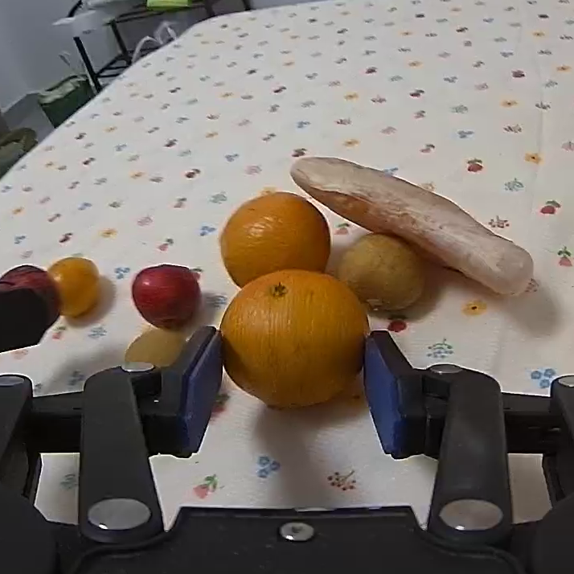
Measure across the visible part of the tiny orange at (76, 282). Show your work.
Physical size ~ 2.5 cm
Edges: (69, 257), (86, 316)
Size in the image = sqrt((86 - 69)**2 + (316 - 257)**2) = 61 px
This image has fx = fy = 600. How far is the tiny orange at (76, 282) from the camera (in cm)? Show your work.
Depth = focal length * physical size / size in the image = 600 * 2.5 / 61 = 24.6 cm
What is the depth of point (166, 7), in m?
1.763
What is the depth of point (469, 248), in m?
0.170
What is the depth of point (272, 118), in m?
0.333
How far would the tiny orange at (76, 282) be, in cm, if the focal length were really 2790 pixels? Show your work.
Depth = focal length * physical size / size in the image = 2790 * 2.5 / 61 = 114.3 cm
